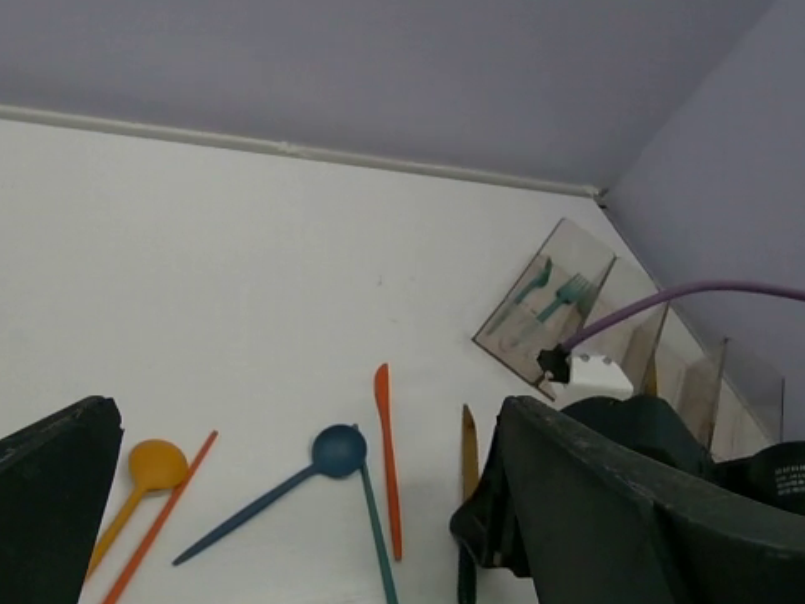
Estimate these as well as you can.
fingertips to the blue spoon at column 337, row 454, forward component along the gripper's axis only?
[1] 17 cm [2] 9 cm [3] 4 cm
1
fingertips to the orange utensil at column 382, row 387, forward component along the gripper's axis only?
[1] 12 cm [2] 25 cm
2
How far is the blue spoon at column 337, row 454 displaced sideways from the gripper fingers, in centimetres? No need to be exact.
1 cm right
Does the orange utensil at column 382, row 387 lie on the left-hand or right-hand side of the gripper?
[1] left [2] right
2
